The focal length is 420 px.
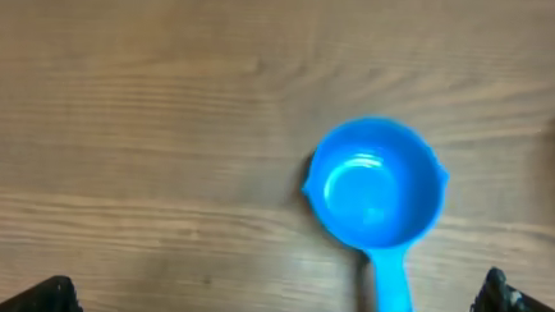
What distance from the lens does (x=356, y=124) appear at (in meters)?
0.278

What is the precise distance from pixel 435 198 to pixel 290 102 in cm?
13.3

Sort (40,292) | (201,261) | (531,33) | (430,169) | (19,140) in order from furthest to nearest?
(531,33)
(19,140)
(201,261)
(430,169)
(40,292)

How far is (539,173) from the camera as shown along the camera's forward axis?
1.039 ft

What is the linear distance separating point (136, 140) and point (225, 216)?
94 millimetres

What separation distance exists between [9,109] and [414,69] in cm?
33.1

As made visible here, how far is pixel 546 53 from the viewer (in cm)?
34.7

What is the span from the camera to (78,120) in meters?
0.331

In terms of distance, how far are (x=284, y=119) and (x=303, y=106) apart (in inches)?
0.75

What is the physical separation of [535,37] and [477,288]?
0.219 meters

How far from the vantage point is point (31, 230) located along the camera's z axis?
0.307 meters

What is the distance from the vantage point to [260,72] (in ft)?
1.123

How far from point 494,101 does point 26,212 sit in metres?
0.375

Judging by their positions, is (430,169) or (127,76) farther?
(127,76)

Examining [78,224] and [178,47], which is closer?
[78,224]

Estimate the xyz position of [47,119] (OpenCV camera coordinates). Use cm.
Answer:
(-18.3, -2.9, 33.2)

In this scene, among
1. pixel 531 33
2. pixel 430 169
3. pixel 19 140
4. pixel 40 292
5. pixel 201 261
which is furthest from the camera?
pixel 531 33

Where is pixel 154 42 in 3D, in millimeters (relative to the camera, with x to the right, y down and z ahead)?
(-104, -96, 351)

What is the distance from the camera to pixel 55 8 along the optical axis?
36.2cm

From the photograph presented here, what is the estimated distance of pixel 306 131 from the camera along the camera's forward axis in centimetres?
32.7

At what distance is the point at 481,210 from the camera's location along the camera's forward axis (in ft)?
1.014

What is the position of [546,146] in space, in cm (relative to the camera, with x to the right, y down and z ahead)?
(21.3, -0.8, 32.3)

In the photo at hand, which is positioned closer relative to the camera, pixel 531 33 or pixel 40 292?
pixel 40 292
